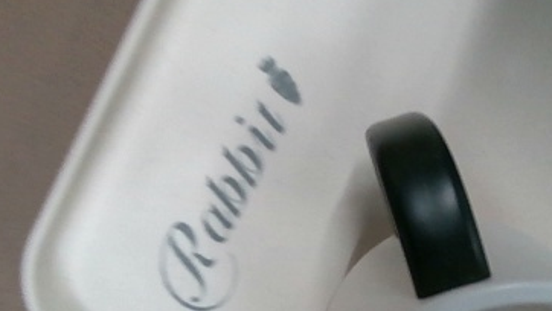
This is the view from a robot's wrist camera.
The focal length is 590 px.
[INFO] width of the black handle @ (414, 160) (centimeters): 1.5
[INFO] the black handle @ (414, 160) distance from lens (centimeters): 12.3
